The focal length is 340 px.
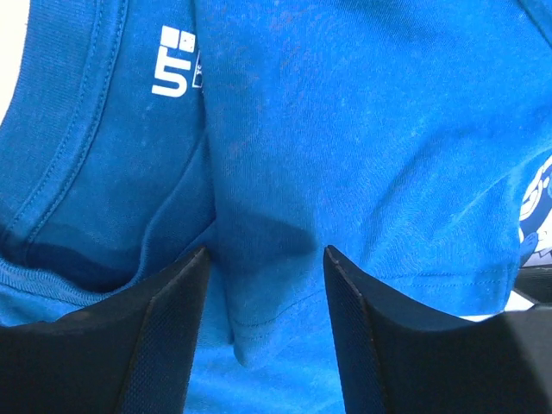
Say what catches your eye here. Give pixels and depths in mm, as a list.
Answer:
- folded sleeve hem [246,332]: 152 mm

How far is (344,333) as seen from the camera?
0.331 feet

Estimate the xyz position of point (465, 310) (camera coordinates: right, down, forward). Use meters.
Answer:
(0.105, 0.055, 0.187)

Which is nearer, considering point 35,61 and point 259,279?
point 35,61

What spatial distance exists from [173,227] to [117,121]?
0.045m

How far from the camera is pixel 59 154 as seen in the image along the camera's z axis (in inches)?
4.59

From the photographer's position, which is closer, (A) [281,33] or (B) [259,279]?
(A) [281,33]

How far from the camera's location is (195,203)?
136 millimetres

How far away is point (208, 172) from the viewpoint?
132 millimetres

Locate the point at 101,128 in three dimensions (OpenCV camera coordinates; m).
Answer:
(-0.062, -0.029, 0.118)

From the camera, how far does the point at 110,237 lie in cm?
13.4

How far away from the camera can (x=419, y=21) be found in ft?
0.404

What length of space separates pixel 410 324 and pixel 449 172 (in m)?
0.112

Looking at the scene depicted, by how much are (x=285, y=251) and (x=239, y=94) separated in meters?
0.068

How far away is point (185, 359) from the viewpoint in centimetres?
11.1

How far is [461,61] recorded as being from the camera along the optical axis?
5.32 inches

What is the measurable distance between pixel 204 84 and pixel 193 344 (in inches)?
3.64

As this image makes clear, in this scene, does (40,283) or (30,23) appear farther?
(40,283)
